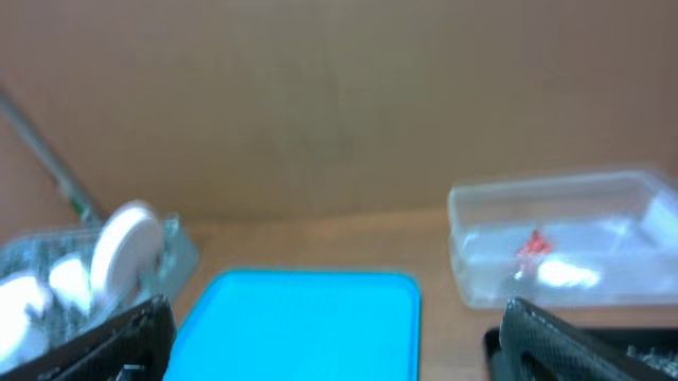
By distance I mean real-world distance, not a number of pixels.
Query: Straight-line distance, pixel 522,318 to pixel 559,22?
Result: 62.3 centimeters
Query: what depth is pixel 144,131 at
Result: 79.6 centimeters
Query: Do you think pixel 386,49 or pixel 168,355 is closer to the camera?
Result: Pixel 168,355
